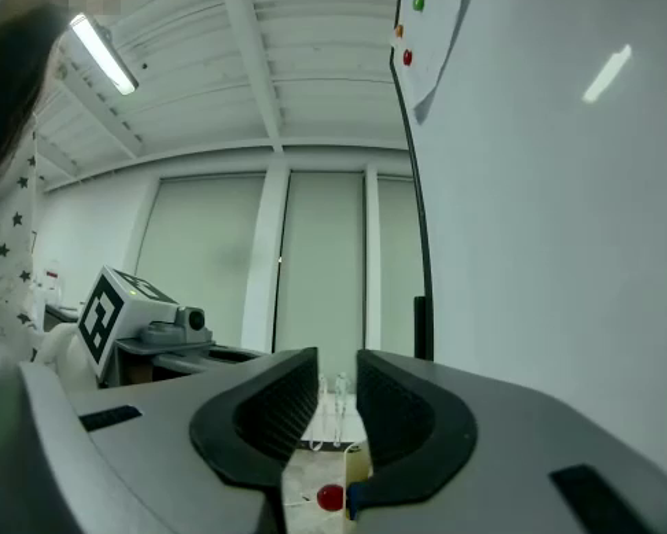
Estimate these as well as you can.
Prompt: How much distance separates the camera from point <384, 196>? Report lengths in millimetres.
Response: 1932 millimetres

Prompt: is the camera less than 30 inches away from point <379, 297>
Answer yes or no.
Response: no

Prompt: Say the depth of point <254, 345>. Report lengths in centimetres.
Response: 162.1 centimetres

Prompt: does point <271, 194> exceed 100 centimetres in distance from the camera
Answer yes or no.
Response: yes

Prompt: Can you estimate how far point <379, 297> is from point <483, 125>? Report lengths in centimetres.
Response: 168.5 centimetres

